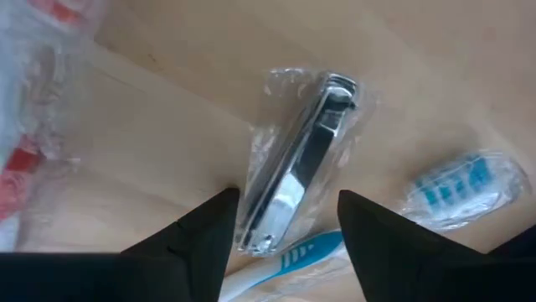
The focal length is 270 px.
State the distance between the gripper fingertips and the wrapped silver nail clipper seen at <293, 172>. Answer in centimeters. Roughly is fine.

3 cm.

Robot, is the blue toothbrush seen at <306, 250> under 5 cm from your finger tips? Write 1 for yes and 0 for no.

1

